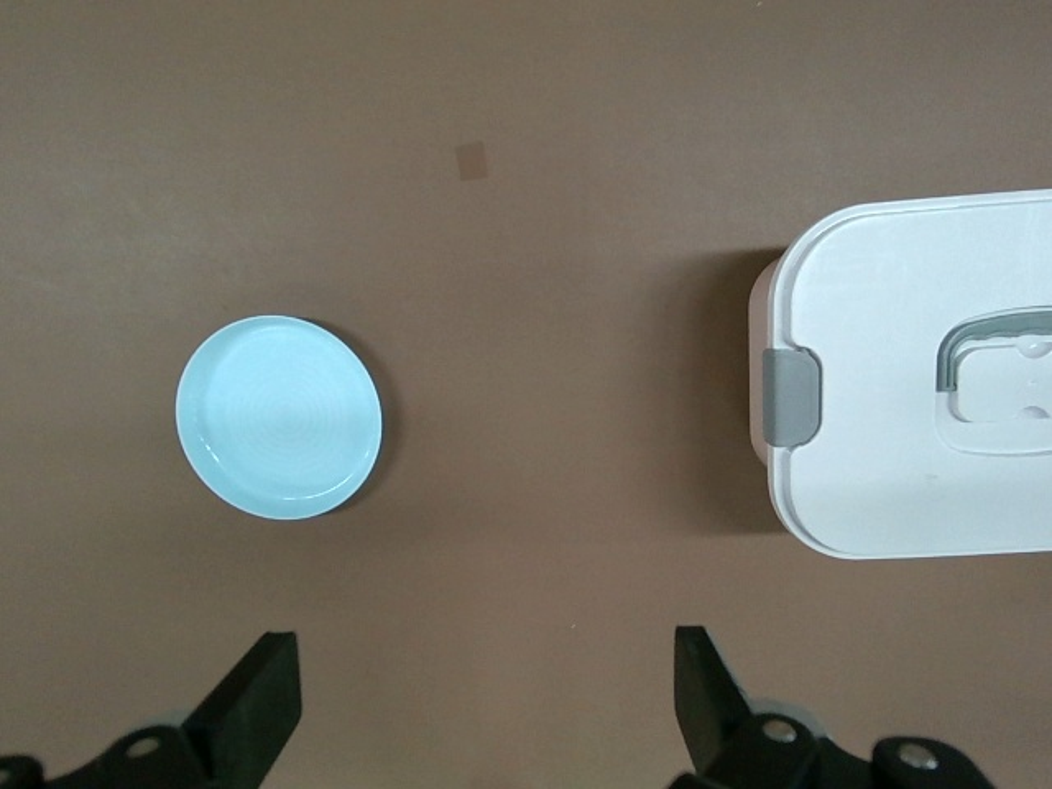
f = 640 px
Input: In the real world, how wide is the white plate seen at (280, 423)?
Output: I'd put it at 186 mm.
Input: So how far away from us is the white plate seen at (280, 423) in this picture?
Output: 581 mm, roughly.
